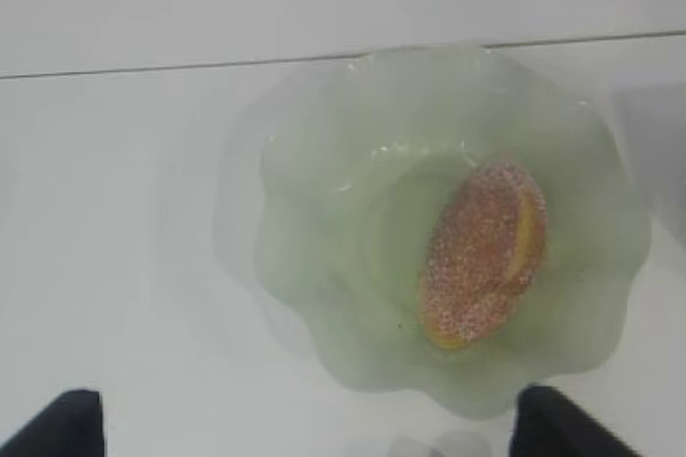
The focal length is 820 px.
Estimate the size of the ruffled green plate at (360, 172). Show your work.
Physical size ≈ 21.1 cm
Opposite edges: (264, 180), (636, 271)
Apparent size = √((636 − 264)² + (271 − 180)²) = 383 px
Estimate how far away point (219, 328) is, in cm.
49.7
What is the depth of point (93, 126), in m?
0.540
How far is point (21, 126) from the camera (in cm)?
54.1
